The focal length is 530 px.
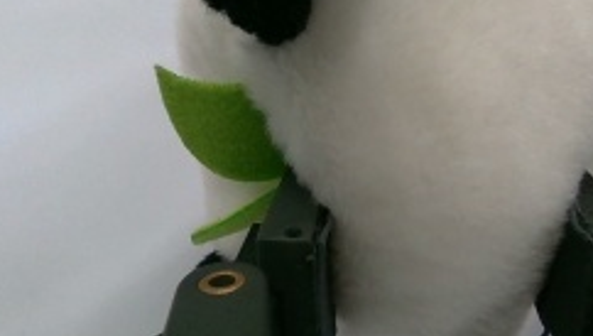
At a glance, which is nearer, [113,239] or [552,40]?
[552,40]

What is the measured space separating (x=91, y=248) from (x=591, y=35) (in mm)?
153

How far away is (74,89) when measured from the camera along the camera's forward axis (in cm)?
22.2

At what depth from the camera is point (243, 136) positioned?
0.113 metres

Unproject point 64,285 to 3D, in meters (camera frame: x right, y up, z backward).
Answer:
(-0.066, -0.034, -0.168)

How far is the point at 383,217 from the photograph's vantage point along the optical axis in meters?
0.093

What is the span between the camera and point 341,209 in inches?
3.43

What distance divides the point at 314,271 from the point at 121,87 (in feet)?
0.566

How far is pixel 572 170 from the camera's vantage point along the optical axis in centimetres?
8.1

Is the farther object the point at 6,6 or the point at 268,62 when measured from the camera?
the point at 6,6

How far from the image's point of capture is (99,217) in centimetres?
18.5

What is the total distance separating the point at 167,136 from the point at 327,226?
139 millimetres

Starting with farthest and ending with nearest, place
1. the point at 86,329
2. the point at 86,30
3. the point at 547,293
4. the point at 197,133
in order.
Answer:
the point at 86,30, the point at 86,329, the point at 197,133, the point at 547,293

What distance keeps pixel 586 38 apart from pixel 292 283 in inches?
2.68

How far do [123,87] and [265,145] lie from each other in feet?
0.467

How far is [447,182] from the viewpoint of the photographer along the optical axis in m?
0.091

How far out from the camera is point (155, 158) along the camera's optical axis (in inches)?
8.02

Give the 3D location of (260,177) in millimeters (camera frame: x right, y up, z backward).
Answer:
(-7, -2, -110)

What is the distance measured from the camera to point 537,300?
8.9 centimetres

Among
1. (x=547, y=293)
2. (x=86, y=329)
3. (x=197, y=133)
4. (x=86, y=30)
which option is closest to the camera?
(x=547, y=293)

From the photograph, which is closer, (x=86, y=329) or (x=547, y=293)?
(x=547, y=293)

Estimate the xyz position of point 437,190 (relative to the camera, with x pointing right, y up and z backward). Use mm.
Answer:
(25, -4, -92)
